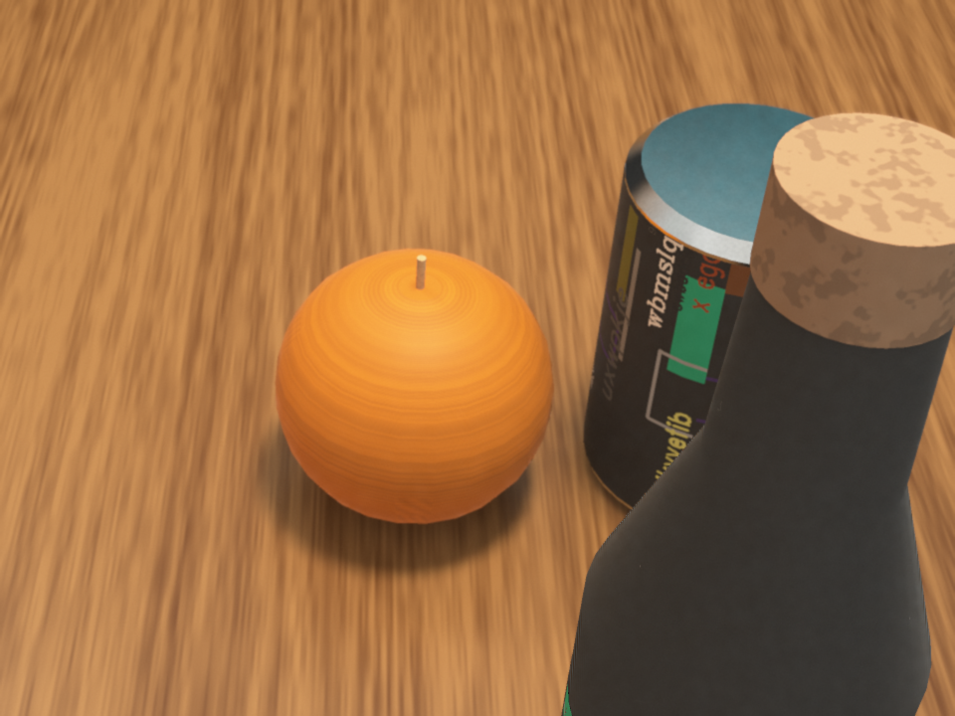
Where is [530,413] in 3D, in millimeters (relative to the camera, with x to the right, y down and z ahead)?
(15, 15, 428)

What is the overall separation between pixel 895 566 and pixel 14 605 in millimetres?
274

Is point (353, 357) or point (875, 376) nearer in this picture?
point (875, 376)

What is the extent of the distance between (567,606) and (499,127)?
0.243m

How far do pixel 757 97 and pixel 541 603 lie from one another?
293 mm

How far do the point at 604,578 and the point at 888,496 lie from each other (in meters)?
0.054

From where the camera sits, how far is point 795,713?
23.9 centimetres

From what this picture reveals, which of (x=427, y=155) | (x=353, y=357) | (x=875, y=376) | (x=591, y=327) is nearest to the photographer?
(x=875, y=376)

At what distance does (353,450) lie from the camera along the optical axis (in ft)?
1.367

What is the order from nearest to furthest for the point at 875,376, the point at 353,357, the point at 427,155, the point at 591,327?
the point at 875,376 < the point at 353,357 < the point at 591,327 < the point at 427,155

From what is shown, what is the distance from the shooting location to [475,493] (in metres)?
0.429

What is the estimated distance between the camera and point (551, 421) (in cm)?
49.6

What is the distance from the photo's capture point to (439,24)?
677 millimetres

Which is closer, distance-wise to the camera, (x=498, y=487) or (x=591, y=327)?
(x=498, y=487)

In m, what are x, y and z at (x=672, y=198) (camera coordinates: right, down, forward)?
(0.051, -0.042, 0.403)

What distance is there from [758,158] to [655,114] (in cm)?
22.0

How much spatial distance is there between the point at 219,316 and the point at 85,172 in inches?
3.90

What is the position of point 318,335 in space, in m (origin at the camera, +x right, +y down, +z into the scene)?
(-0.044, -0.006, 0.423)

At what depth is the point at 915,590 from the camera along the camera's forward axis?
24.5 centimetres

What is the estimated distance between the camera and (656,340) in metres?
0.421

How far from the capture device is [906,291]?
19.7 cm

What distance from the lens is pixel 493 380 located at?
1.368ft
